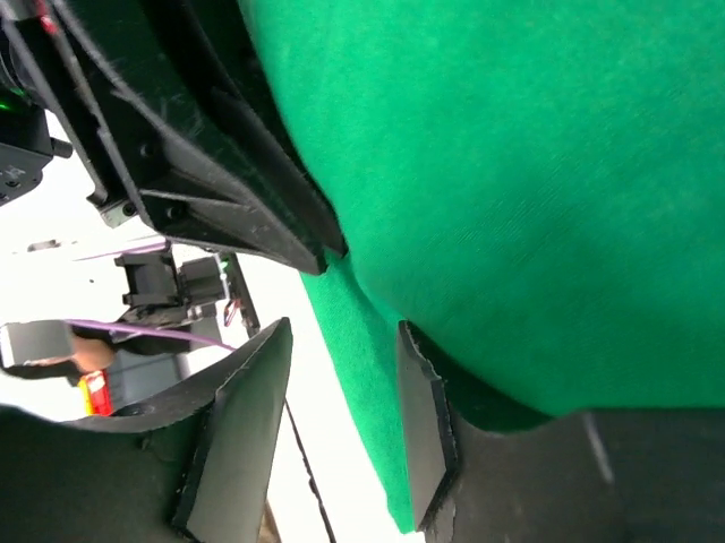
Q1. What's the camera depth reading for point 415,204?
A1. 12.7 centimeters

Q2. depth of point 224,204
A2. 17.4 centimeters

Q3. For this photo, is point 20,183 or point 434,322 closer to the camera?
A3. point 434,322

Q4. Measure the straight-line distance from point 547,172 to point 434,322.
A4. 5.8 centimeters

